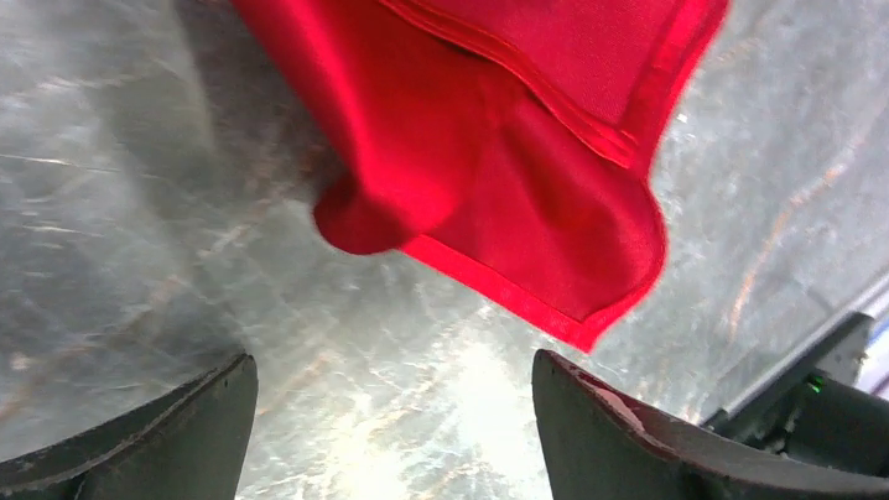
Q1. From fingertips to the red cloth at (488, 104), what's the distance? (Unit: millimetres)
A1. 80 millimeters

